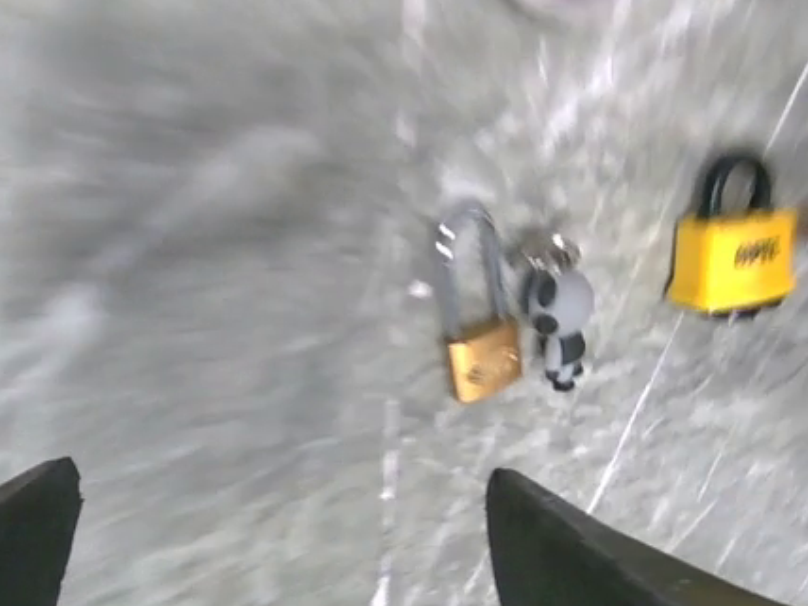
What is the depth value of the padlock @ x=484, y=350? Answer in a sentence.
The padlock @ x=484, y=350 has a depth from the camera of 11.1 inches.
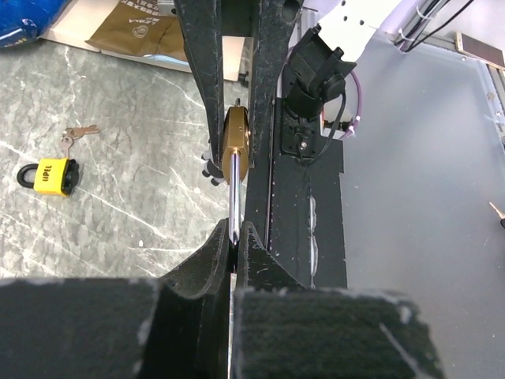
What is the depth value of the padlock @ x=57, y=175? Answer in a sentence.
The padlock @ x=57, y=175 has a depth from the camera of 15.2 inches.
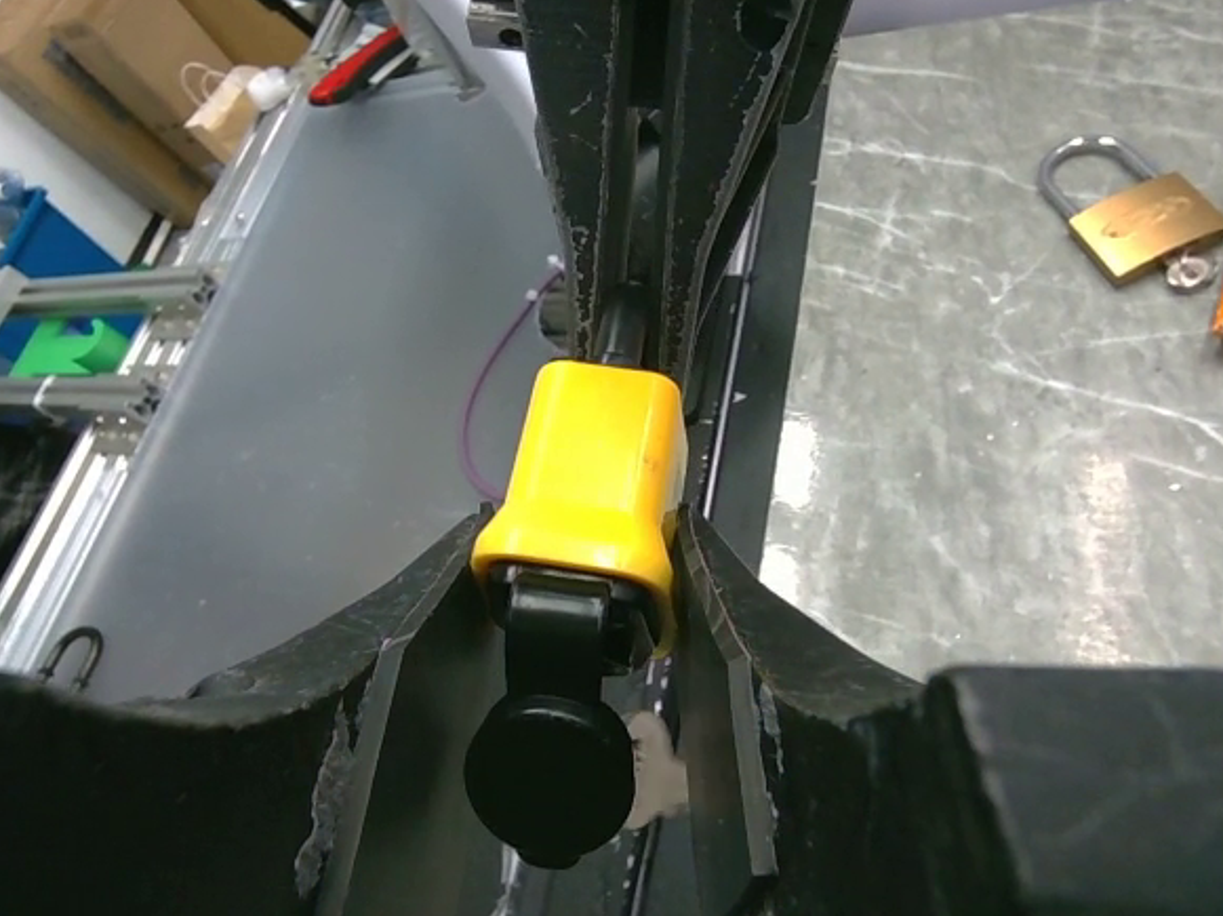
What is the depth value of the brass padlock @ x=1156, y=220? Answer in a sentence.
The brass padlock @ x=1156, y=220 has a depth from the camera of 18.5 inches.
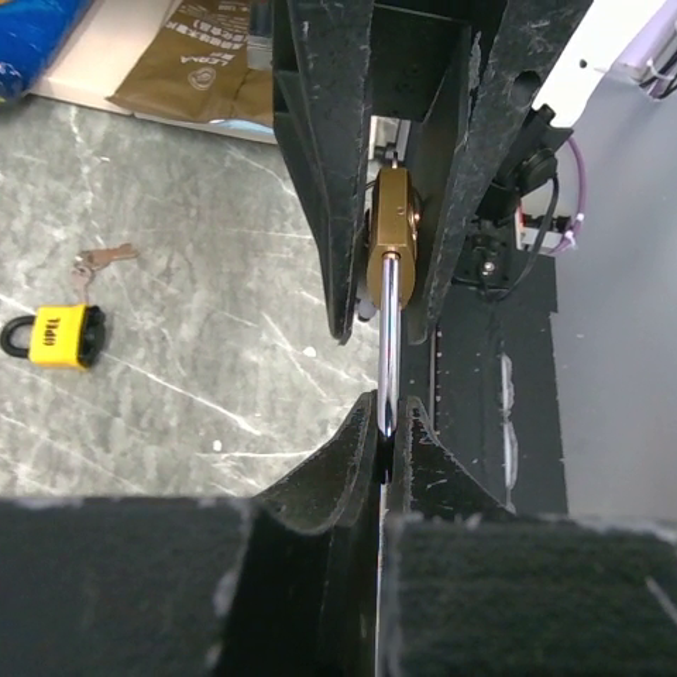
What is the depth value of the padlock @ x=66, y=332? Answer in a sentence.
The padlock @ x=66, y=332 has a depth from the camera of 15.9 inches.
